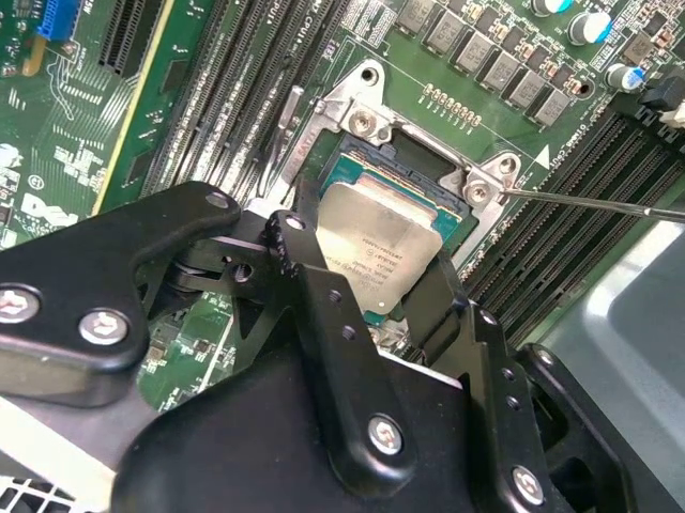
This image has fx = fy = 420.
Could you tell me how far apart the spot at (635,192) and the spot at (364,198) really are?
10.1 cm.
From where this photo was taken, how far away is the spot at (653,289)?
15.2 cm.
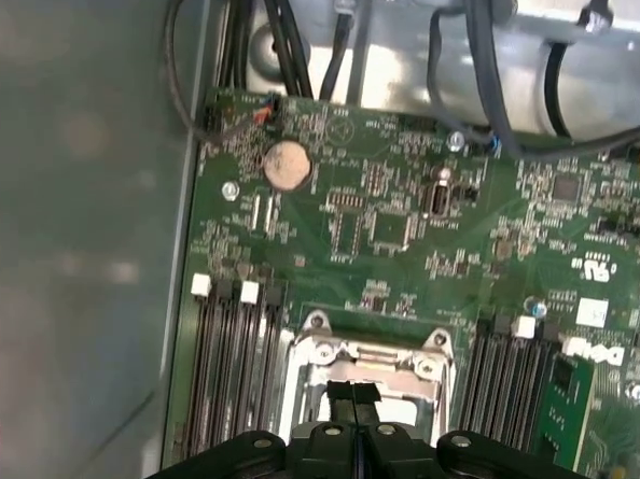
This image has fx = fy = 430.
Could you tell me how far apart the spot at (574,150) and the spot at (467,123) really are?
4.6 cm.
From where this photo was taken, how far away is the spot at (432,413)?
19.4 cm.
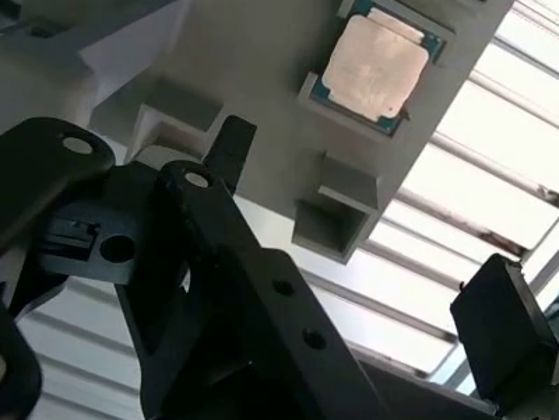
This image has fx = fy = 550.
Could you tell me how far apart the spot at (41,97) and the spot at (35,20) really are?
15.7 cm.
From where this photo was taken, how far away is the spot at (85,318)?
39.5 cm.
